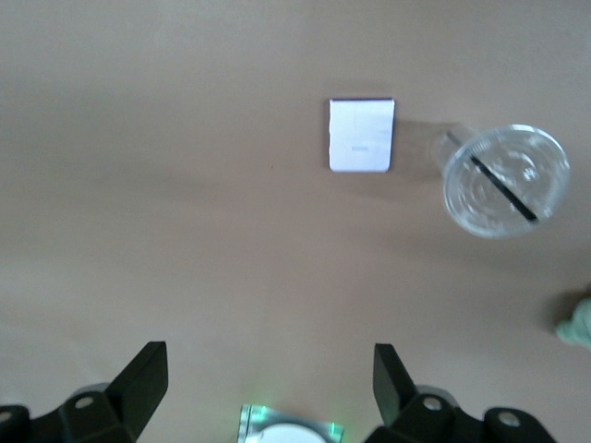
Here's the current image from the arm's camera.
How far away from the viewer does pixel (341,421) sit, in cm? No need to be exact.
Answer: 65 cm
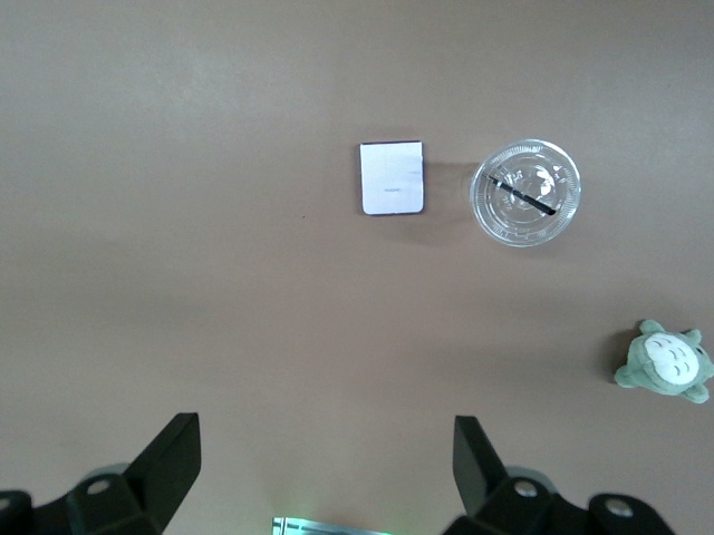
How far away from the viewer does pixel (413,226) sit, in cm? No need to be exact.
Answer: 55 cm
